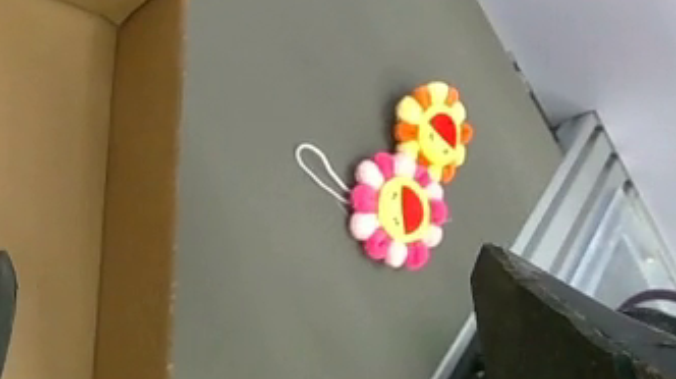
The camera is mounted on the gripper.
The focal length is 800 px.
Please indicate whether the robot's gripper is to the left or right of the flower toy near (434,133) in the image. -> Left
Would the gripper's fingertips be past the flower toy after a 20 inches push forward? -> Yes
